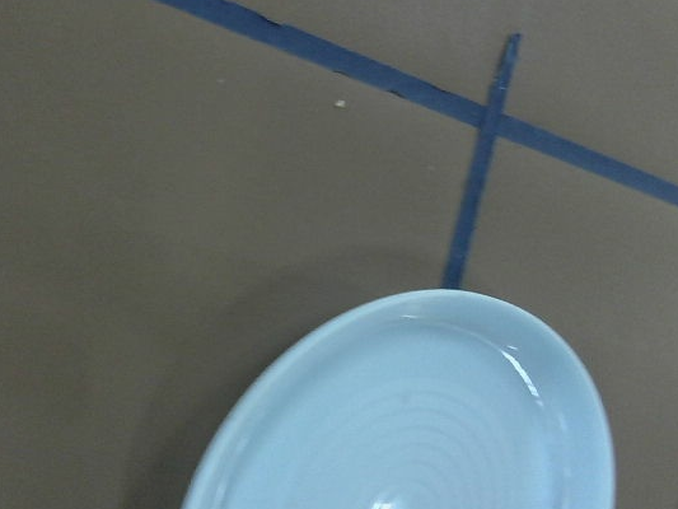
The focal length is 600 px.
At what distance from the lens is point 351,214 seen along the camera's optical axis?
22.9 cm

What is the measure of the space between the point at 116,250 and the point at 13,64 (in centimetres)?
6.4

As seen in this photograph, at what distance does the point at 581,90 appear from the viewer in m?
0.276

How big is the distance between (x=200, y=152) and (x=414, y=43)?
9.7 cm

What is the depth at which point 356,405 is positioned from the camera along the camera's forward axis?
0.741 ft

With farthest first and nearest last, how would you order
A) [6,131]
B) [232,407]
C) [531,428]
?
[531,428] > [232,407] > [6,131]

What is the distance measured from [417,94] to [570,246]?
0.100 m

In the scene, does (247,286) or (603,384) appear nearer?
(247,286)

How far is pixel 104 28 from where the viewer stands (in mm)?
192

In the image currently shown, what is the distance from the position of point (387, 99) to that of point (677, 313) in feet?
0.624

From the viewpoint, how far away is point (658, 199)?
0.297m

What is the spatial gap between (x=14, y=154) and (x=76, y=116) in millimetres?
22

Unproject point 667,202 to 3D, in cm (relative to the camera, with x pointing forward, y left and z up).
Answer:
(30.0, -16.1, 2.5)

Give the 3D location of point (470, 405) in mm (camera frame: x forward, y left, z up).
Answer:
(248, -54, -62)

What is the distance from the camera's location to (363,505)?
0.229 meters

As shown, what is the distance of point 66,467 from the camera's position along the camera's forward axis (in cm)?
18.8

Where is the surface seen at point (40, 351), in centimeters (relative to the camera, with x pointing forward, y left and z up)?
(18.5, 9.4, -3.1)

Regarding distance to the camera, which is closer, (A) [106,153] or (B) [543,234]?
(A) [106,153]

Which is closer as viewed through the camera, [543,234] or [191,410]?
[191,410]

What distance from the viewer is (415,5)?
0.786 ft

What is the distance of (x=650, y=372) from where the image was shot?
0.299 metres

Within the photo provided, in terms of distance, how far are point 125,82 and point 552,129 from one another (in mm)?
180

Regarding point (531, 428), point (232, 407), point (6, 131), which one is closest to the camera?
point (6, 131)
